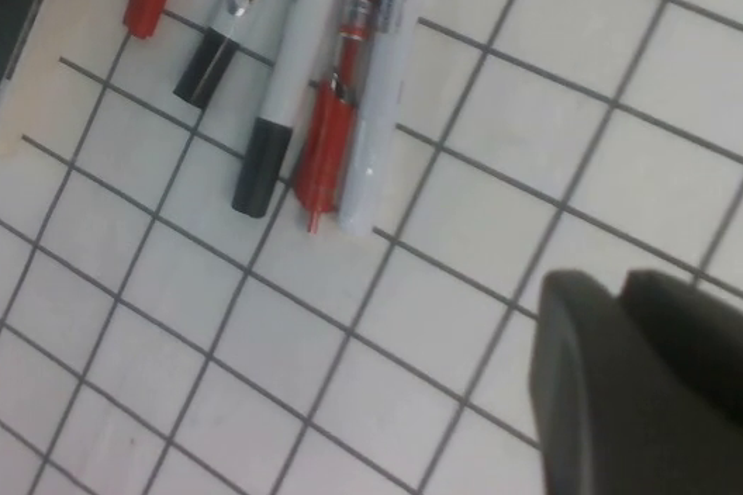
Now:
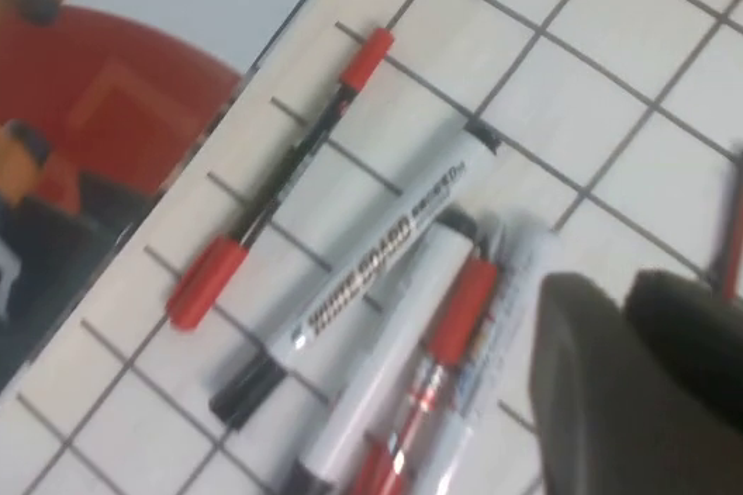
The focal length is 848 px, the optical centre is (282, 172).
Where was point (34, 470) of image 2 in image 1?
[48, 192]
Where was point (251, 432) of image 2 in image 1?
[216, 109]
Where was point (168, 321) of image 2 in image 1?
[130, 38]
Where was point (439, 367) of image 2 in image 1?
[362, 0]
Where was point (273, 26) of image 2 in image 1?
out of view
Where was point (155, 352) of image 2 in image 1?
[125, 67]
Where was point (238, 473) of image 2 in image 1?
[214, 149]
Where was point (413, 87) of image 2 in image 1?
out of view
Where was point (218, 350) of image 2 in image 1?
[177, 49]
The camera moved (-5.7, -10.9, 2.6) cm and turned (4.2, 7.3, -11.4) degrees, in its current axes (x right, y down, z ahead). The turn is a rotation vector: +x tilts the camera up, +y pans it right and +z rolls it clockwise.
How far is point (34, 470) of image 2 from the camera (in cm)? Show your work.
In image 1: (48, 192)
Lens distortion: small
Without the rotation = (48, 192) rotated by (-4.2, -7.3, 11.4) degrees = (-79, 196)
Shift in y = 196 - 470 = -274 px
Pixels from centre = 196 - 172 = 24 px
Depth = (focal length * move down - pixels from centre * move ahead) / shift = (848 * (-10.9) - 24 * 2.6) / (-274) = (-9243.2 - 62.4) / (-274) = -9305.6 / (-274) = 34.0 cm
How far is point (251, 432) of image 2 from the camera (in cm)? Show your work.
In image 1: (216, 109)
Lens distortion: small
Without the rotation = (216, 109) rotated by (-4.2, -7.3, 11.4) degrees = (115, 148)
Shift in y = 148 - 432 = -284 px
Pixels from centre = 148 - 172 = -24 px
Depth = (focal length * move down - pixels from centre * move ahead) / shift = (848 * (-10.9) - (-24) * 2.6) / (-284) = (-9243.2 - (-62.4)) / (-284) = -9180.8 / (-284) = 32.3 cm
